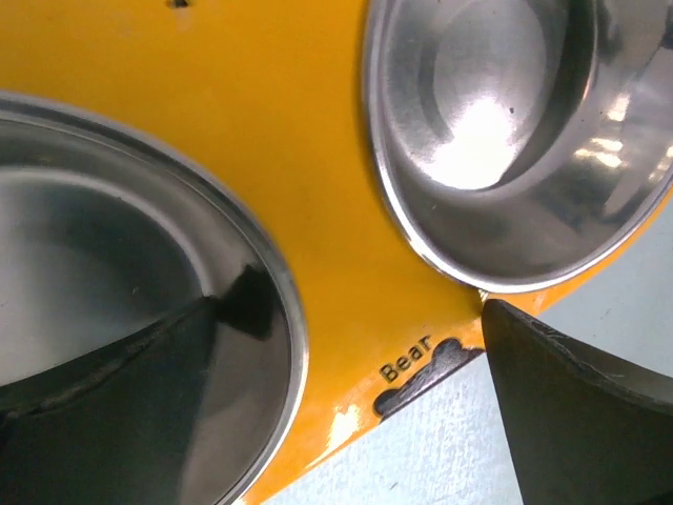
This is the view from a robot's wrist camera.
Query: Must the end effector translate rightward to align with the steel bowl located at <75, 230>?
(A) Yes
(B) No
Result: (B) No
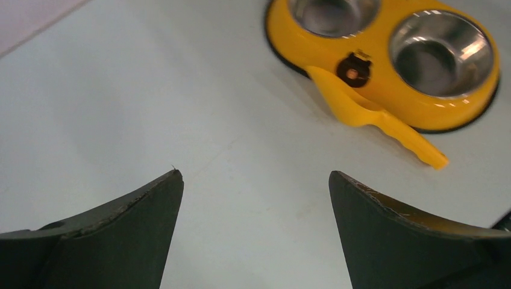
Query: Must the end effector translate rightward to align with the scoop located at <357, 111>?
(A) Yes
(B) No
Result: (A) Yes
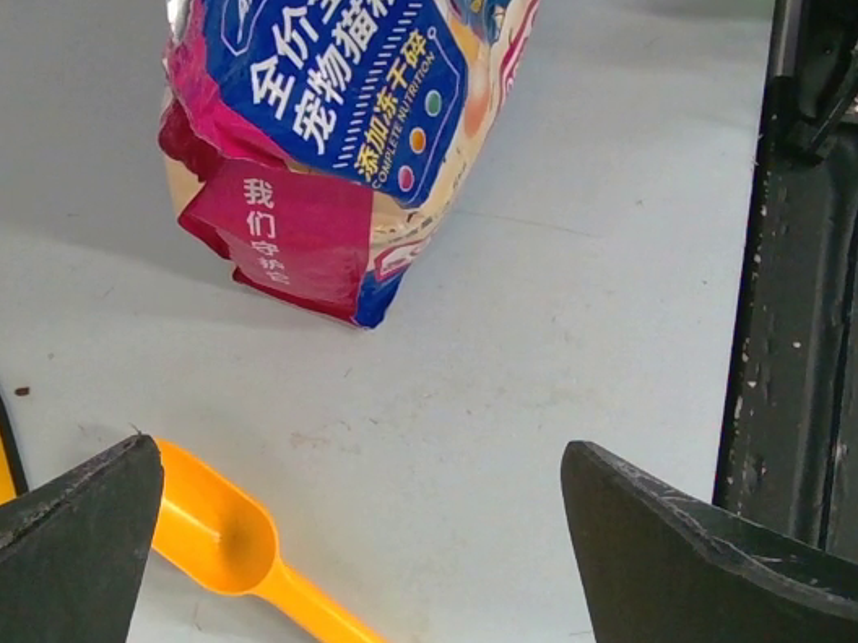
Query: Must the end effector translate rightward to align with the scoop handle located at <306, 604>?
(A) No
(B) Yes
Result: (A) No
